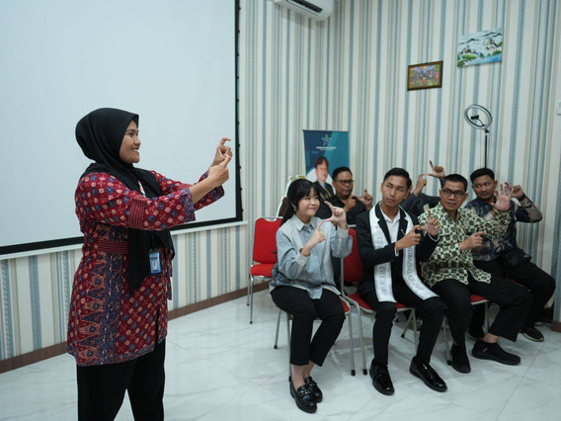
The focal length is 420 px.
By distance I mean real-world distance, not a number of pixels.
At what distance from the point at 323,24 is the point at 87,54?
2723 millimetres

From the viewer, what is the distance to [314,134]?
4.46 meters

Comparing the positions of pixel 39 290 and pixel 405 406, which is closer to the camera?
pixel 405 406

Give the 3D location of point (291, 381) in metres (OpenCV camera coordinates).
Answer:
(0.06, 0.96, 2.35)

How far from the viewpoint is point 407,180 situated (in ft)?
8.82

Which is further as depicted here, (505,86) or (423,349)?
(505,86)

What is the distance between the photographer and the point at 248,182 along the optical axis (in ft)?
13.3

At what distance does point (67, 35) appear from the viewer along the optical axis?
2723mm

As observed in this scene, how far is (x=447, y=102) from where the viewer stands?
390 centimetres

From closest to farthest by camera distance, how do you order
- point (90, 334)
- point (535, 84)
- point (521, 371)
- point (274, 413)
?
point (90, 334) < point (274, 413) < point (521, 371) < point (535, 84)

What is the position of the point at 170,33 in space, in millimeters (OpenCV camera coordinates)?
(-852, -1374, 3296)

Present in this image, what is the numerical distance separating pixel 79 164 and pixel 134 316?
1703 mm

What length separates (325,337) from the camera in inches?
92.8

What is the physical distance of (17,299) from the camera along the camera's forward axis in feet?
8.78

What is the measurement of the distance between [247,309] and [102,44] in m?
2.38

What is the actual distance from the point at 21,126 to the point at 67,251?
84 cm

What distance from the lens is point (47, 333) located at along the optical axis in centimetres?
283

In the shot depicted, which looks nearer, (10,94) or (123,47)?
(10,94)

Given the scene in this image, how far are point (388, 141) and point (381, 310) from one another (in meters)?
2.34

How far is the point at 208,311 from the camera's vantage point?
373 centimetres

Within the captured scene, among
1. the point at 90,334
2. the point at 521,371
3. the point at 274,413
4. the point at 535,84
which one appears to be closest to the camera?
the point at 90,334

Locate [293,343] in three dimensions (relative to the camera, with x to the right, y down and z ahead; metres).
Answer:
(0.07, 0.73, 2.31)

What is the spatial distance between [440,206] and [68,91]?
2.56 m
